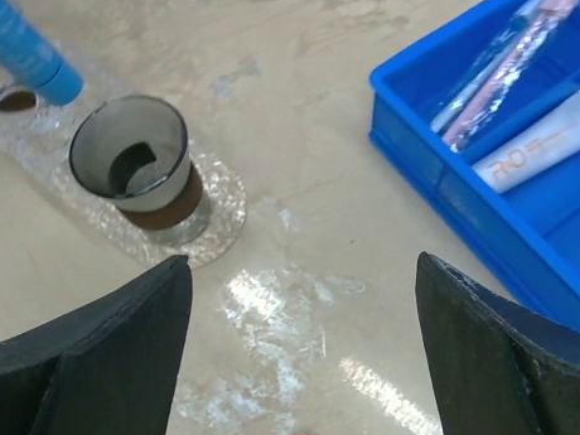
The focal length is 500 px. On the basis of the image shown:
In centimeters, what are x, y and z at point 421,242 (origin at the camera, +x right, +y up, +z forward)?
(11.0, -2.1, 41.2)

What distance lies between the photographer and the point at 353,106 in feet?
1.55

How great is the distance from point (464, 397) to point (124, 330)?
70mm

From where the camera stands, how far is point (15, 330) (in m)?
0.41

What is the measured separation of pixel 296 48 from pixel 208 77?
0.10 metres

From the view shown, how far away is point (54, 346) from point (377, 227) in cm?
35.7

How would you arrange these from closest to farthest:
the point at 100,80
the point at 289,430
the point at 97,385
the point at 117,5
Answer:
the point at 97,385 → the point at 289,430 → the point at 100,80 → the point at 117,5

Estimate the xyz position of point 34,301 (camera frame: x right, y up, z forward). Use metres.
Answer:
(-0.213, -0.070, 0.420)

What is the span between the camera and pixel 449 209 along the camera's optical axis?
1.313 feet

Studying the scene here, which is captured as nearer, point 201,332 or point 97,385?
point 97,385

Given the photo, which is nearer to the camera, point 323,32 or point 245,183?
point 245,183

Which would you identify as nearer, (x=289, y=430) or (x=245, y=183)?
(x=289, y=430)

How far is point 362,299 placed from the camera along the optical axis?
1.301 ft

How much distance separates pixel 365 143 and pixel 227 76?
6.23 inches

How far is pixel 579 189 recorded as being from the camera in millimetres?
412

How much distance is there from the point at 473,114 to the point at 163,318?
1.189 feet

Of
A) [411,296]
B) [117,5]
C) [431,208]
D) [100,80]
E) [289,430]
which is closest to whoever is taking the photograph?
[289,430]

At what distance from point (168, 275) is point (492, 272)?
334mm

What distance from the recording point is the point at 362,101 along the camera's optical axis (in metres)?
0.47

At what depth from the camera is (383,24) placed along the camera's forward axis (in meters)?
0.51

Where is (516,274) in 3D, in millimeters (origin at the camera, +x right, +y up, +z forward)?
(173, -43, 372)

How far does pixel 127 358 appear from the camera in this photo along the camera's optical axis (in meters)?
0.10

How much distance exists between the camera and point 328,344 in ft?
1.26
